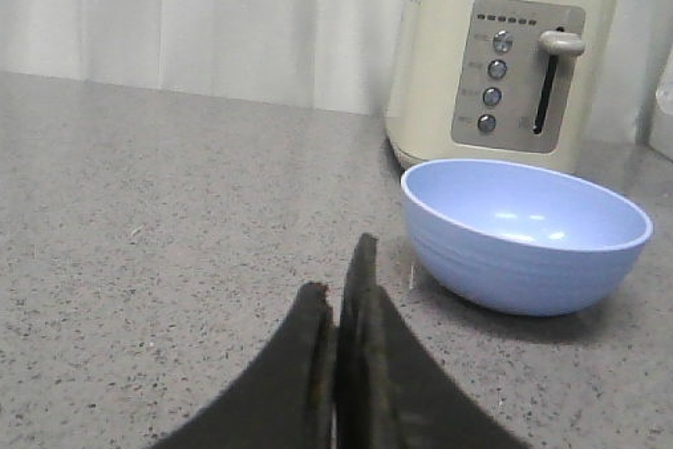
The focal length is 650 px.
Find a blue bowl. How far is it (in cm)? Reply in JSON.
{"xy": [494, 238], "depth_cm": 30.2}
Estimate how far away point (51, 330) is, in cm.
28.8
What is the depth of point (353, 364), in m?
0.10
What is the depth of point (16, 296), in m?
0.31
